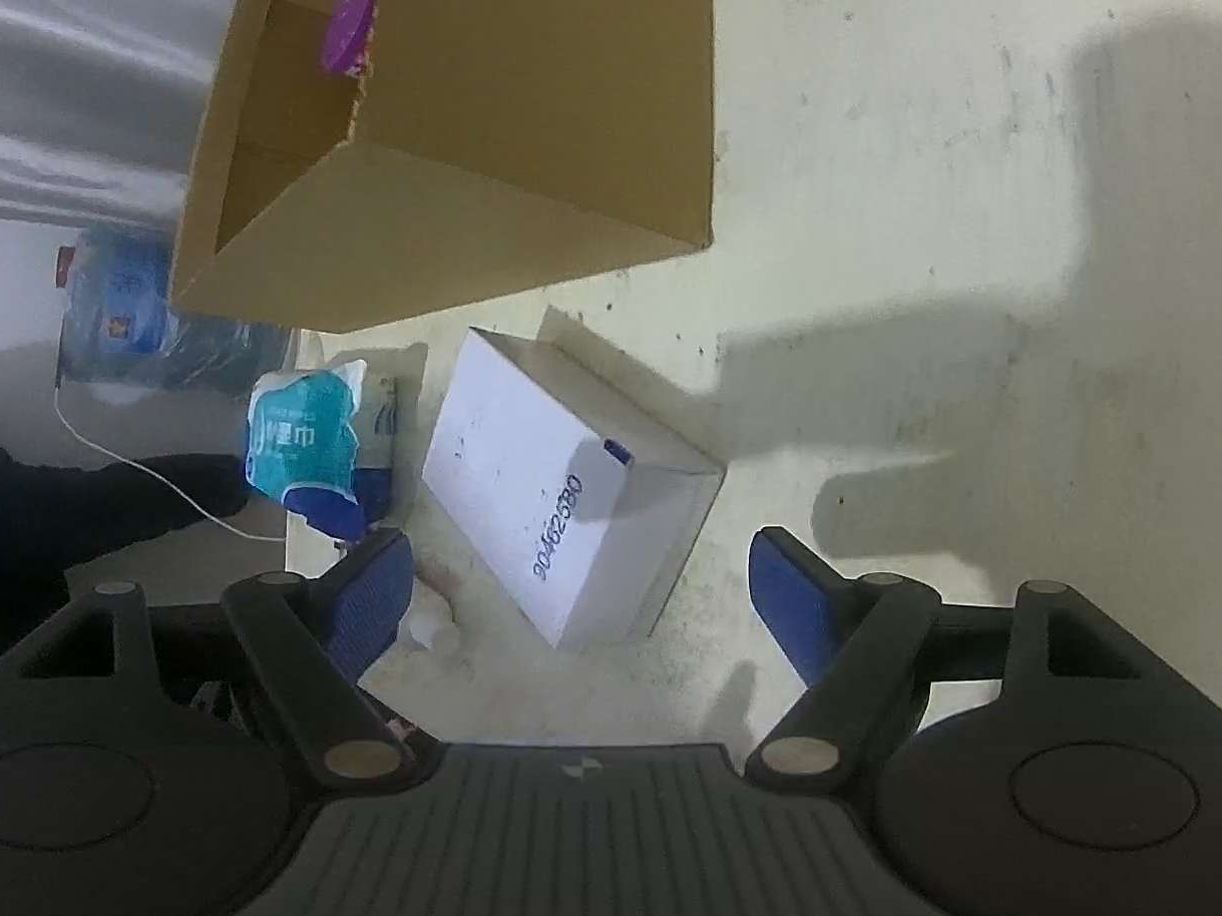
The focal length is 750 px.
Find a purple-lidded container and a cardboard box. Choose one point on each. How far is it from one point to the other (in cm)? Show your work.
Purple-lidded container: at (346, 38), depth ≈ 36.2 cm
Cardboard box: at (585, 504), depth ≈ 20.1 cm
Gap in the image plane ≈ 25.3 cm
Depth gap = 36.2 − 20.1 = 16.1 cm
Distance = √(gap in the image plane² + depth gap²) = √(25.3² + 16.1²) = 30.0 cm
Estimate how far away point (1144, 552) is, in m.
0.117
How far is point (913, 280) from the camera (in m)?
0.167
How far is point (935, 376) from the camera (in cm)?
16.0
